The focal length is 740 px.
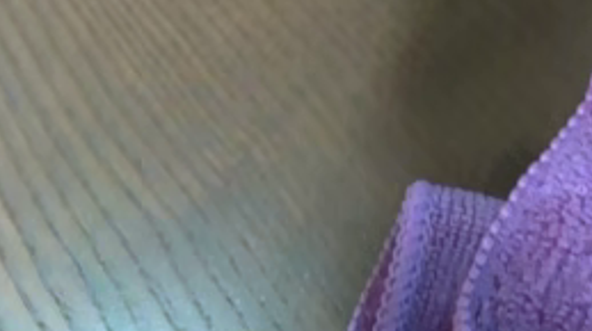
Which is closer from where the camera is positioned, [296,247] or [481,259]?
[481,259]

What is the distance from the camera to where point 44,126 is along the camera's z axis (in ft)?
0.653

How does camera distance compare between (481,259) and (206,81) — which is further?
(206,81)

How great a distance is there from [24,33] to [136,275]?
0.081 m

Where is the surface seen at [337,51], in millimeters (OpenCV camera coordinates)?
(10, -29, 188)

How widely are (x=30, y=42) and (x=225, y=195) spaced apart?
0.251 ft

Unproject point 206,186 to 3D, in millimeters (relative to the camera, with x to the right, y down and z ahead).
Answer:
(-22, 5, 184)

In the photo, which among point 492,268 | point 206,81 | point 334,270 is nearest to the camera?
point 492,268

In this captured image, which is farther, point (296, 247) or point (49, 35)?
point (49, 35)

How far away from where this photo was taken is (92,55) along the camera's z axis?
0.667ft

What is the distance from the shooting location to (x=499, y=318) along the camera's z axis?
115 millimetres

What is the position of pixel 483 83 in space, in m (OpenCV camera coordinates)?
(0.044, -0.019, 0.177)

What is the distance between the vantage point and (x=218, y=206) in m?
0.181

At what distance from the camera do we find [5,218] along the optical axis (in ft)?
0.631

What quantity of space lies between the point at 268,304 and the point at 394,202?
3.8 cm

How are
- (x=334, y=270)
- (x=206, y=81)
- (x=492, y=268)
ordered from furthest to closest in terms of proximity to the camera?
(x=206, y=81) → (x=334, y=270) → (x=492, y=268)

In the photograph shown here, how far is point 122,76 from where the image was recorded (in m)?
0.199

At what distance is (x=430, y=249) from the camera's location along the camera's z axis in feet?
0.403

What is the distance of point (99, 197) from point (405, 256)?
0.310 ft

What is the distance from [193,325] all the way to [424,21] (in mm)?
93

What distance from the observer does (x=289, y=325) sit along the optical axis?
16.8 centimetres

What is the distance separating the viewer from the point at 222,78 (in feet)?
0.632

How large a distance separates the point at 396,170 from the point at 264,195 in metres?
0.032
